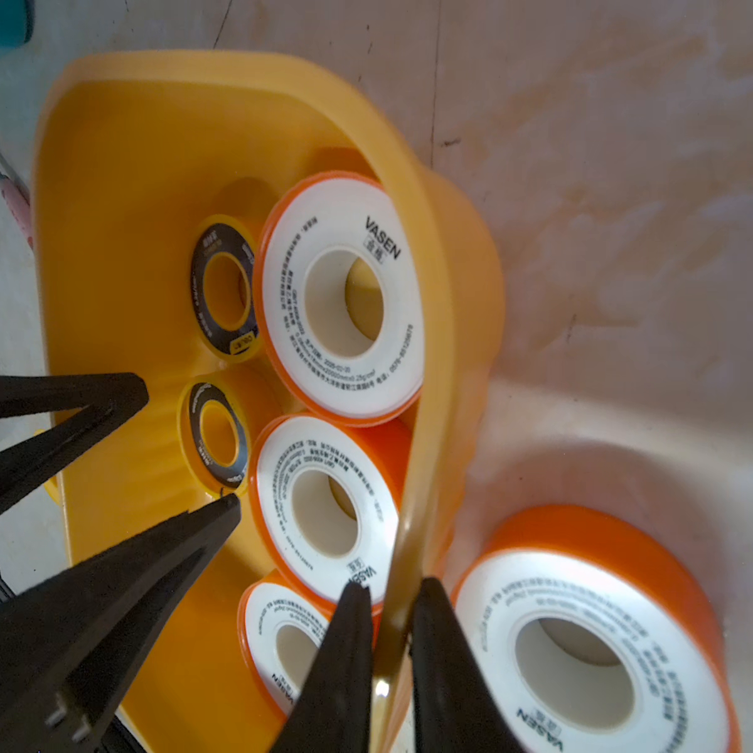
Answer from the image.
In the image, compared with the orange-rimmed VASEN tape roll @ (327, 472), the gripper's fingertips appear lower.
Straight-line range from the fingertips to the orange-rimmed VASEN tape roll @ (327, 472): 6.2 centimetres.
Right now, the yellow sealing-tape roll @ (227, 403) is 12.0 centimetres from the gripper tips.
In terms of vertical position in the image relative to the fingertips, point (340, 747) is further down.
